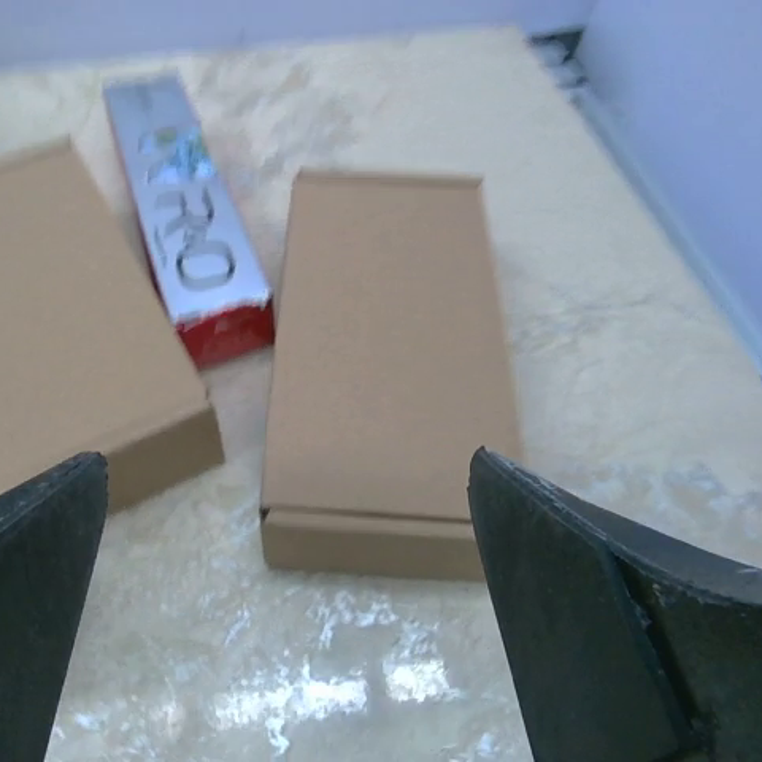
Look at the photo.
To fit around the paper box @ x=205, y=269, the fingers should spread 47 mm.
